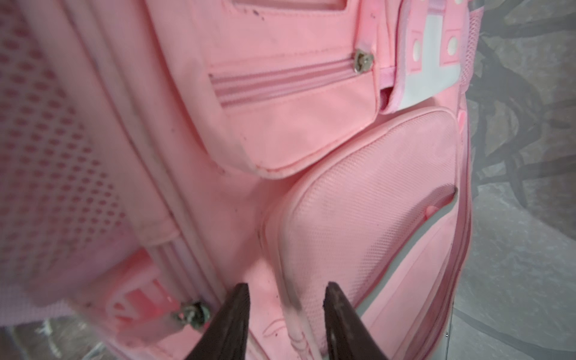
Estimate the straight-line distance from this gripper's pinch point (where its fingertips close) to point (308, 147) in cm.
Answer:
6.5

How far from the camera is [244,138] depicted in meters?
0.078

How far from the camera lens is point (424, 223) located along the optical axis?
0.178 m

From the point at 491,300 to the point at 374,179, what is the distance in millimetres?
576

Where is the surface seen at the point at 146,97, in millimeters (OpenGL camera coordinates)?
(-43, 24, -62)

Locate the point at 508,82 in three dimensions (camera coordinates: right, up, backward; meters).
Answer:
(0.409, 0.166, -0.370)

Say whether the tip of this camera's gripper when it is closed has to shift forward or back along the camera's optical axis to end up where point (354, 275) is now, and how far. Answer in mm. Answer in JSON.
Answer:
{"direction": "forward", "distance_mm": 35}

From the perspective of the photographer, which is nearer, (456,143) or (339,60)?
(339,60)

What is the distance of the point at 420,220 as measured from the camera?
6.96 inches

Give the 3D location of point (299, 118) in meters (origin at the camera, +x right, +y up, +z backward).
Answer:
(0.006, 0.025, -0.091)

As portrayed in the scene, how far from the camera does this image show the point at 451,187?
0.697ft

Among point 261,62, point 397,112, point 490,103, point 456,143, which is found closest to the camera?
point 261,62

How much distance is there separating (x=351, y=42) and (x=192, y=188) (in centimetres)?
9.9

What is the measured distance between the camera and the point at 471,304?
485mm

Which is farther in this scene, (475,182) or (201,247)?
(475,182)

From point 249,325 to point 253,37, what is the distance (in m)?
0.120

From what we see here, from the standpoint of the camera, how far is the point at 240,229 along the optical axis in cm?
9.4

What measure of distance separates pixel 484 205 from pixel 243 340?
56.1 centimetres

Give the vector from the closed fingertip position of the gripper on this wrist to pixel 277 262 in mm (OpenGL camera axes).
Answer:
(-5, 13, -2)

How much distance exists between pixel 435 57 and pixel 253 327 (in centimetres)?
22.0

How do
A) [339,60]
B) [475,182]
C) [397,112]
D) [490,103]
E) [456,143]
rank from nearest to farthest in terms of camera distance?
[339,60], [397,112], [456,143], [490,103], [475,182]

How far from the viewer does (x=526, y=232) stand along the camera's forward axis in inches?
15.31

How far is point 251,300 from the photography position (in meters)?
0.100

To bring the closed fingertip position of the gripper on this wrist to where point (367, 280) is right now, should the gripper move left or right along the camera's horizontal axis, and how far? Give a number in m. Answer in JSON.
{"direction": "right", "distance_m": 0.056}

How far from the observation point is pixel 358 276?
13.3 cm

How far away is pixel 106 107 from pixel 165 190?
2.9 cm

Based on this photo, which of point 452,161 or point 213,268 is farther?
point 452,161
